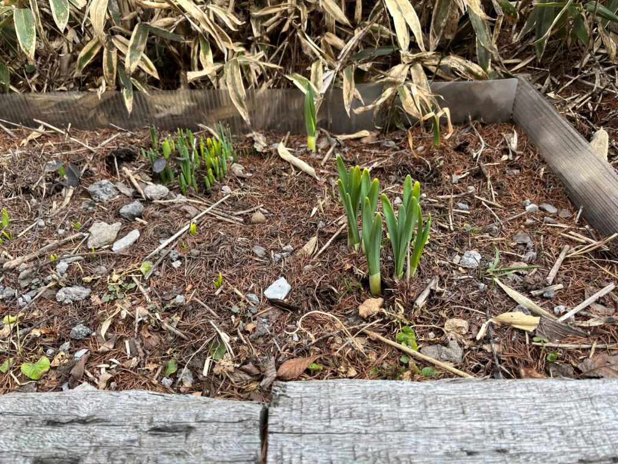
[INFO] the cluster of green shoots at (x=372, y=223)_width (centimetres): 11
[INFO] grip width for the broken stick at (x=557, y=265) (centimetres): 1
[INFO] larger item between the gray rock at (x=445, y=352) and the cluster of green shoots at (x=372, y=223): cluster of green shoots
